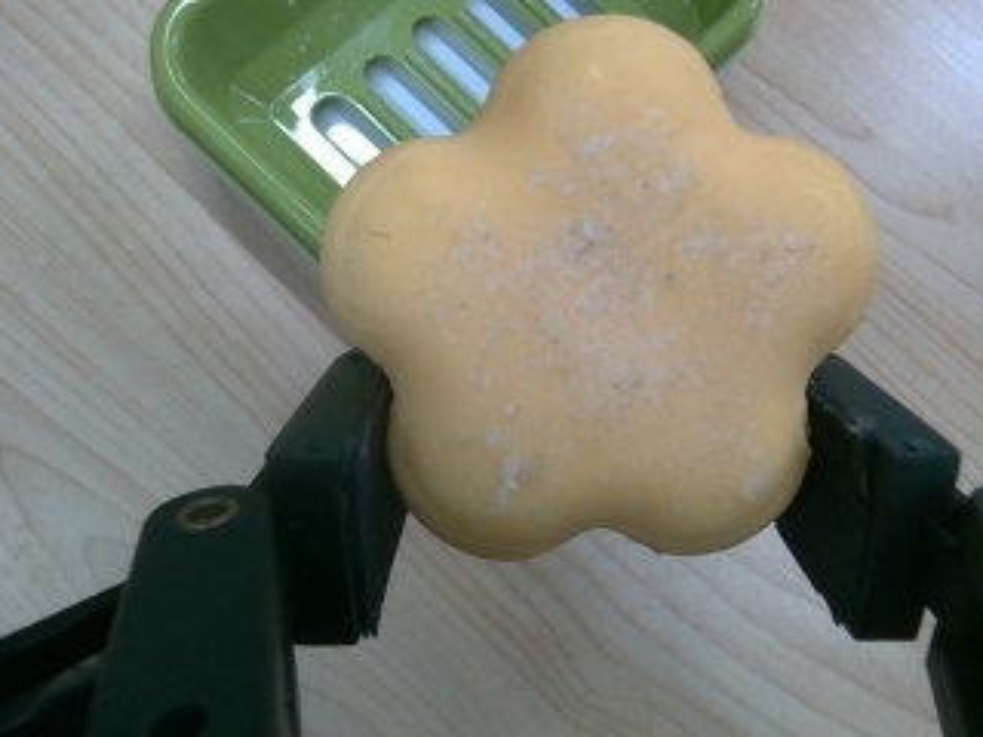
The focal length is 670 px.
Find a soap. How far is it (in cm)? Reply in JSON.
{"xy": [600, 284], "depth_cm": 7.0}
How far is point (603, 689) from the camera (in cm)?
16.5
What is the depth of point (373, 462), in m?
0.073
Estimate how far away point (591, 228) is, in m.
0.069
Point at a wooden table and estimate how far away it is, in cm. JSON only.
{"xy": [81, 354], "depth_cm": 16.2}
